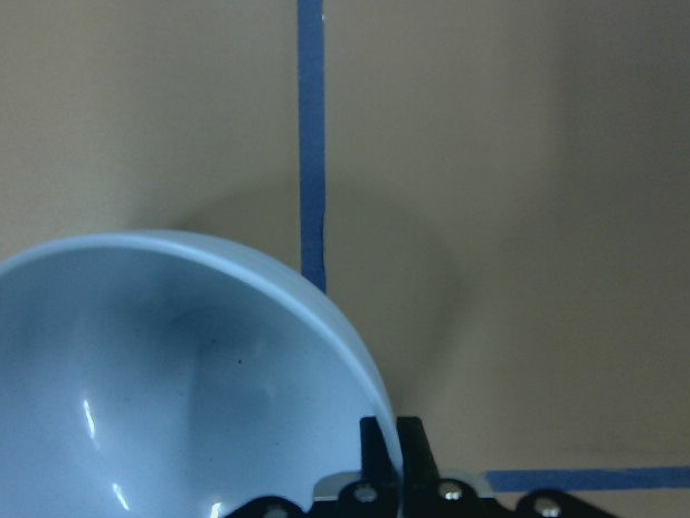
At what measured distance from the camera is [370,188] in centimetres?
20.2

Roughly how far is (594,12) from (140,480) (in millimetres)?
240

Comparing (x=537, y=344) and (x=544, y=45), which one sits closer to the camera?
(x=544, y=45)

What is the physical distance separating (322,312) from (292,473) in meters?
0.073

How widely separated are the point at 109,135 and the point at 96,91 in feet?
0.054

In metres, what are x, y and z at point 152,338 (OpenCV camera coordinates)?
(-0.070, 0.029, 0.193)

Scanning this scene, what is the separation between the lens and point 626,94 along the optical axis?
0.645ft

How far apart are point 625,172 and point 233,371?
0.170 m

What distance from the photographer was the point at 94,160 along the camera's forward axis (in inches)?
7.93

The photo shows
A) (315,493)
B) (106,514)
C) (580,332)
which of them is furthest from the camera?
(580,332)

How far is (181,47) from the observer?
0.194m

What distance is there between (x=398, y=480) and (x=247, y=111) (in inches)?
5.51

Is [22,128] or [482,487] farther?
[22,128]

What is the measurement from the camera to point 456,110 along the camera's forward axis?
0.197 m

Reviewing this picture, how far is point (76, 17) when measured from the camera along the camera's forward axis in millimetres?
192

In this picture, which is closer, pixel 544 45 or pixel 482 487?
pixel 482 487

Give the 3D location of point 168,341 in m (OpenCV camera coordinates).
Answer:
(-0.065, 0.031, 0.195)

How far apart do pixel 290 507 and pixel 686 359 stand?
18.7 cm

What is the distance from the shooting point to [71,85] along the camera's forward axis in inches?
7.73

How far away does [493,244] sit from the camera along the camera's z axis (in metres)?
0.205

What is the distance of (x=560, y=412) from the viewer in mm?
219

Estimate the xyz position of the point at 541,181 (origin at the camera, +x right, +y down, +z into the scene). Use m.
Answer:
(0.076, -0.030, 0.201)

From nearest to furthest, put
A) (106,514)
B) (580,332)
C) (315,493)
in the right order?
1. (315,493)
2. (106,514)
3. (580,332)
